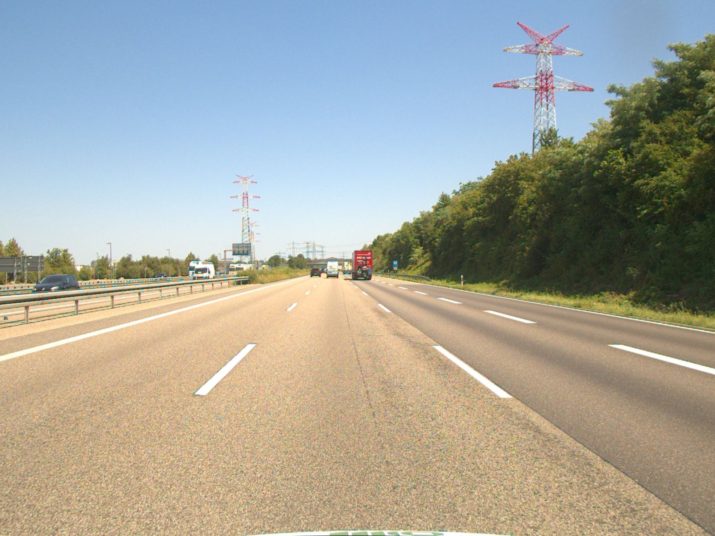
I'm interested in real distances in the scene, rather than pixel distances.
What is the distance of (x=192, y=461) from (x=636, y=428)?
171 inches

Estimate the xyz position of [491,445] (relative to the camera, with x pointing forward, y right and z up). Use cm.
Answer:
(649, 120, -152)

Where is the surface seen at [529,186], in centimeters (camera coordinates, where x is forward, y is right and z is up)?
(5830, 1385, 625)

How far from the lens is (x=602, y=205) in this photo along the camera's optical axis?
40.2 m

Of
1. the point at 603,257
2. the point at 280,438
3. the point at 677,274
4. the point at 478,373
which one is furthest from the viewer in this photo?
the point at 603,257

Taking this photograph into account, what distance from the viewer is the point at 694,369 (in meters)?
11.5

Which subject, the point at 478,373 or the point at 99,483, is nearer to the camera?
the point at 99,483

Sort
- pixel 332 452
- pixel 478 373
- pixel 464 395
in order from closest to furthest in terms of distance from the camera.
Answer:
pixel 332 452 → pixel 464 395 → pixel 478 373

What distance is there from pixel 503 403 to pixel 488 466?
2842mm

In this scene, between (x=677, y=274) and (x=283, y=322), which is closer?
(x=283, y=322)

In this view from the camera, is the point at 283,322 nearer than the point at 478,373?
No

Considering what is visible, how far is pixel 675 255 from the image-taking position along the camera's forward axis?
100 ft

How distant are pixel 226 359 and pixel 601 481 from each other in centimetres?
813

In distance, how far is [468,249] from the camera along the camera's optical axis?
75770mm

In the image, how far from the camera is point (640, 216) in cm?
3314

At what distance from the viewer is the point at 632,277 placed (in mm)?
35095

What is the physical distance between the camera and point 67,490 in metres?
5.10

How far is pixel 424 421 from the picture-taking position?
751cm

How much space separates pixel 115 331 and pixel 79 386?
8938 mm

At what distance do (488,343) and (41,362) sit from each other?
8772mm

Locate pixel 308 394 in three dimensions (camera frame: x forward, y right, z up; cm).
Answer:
(911, -62, -152)

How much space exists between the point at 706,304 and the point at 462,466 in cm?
2286

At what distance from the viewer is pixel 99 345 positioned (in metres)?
14.5
